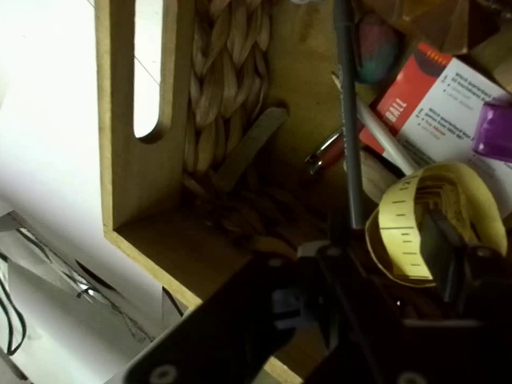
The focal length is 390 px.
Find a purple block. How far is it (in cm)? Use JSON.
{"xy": [504, 119], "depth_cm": 17.9}
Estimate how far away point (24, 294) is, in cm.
55.2
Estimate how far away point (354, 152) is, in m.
0.21
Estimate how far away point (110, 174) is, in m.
0.20
